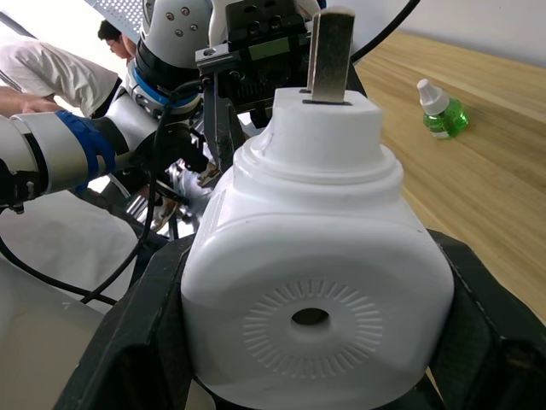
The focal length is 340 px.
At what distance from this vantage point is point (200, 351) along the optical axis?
7.3cm

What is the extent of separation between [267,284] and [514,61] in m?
0.47

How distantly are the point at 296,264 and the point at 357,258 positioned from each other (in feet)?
0.04

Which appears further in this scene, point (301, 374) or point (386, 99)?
point (386, 99)

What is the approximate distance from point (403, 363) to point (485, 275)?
26 millimetres

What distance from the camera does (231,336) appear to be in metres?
0.07

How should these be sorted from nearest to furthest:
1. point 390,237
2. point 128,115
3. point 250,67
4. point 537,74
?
1. point 390,237
2. point 250,67
3. point 128,115
4. point 537,74

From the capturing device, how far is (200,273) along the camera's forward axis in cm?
6.3

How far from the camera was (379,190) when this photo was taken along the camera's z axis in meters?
0.06

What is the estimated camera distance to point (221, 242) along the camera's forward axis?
6.1 centimetres

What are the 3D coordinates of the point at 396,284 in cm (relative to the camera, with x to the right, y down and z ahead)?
(2.3, 1.5, 6.4)

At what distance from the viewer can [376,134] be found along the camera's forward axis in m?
0.06

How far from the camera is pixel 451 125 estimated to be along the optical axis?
15.06 inches

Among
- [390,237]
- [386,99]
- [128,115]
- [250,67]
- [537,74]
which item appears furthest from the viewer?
[386,99]

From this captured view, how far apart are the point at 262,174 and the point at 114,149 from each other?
0.28m

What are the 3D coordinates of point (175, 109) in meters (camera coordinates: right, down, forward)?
(-0.087, -0.086, 0.291)

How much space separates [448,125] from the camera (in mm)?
384

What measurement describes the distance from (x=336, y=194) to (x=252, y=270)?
0.069 ft

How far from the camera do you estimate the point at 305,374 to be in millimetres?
77

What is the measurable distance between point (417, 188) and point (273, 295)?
364 millimetres

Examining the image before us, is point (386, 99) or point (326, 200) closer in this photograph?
point (326, 200)

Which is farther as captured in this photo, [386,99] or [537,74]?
[386,99]

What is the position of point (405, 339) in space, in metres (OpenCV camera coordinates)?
(0.028, 0.028, 0.071)
